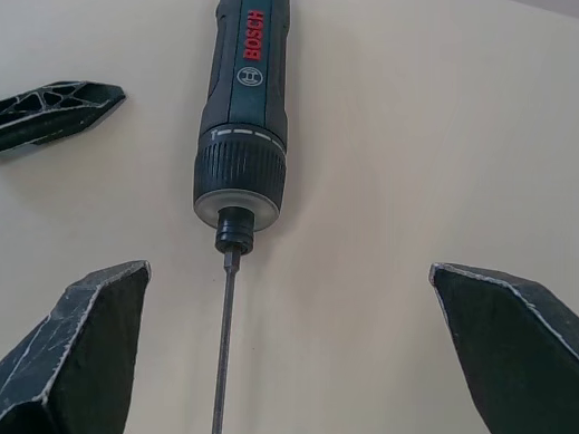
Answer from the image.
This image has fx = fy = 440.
[request] Which has the lower depth value, point (268, 392) or point (40, 125)?
[reply] point (268, 392)
[request] Camera-to-point (319, 87) range? Use cm. Round it.
[reply] 22
[request] Which is farther out, point (243, 288) or point (26, 353)?
[reply] point (243, 288)
[request] How far off is point (77, 229) from whoever took this picture? Use cm. Round it.
[reply] 17
[request] How far off is point (295, 432) from whoever took this picture? Use cm. Round it.
[reply] 14
[request] How far from point (295, 432) is point (243, 288)? Use cm. Round it.
[reply] 5
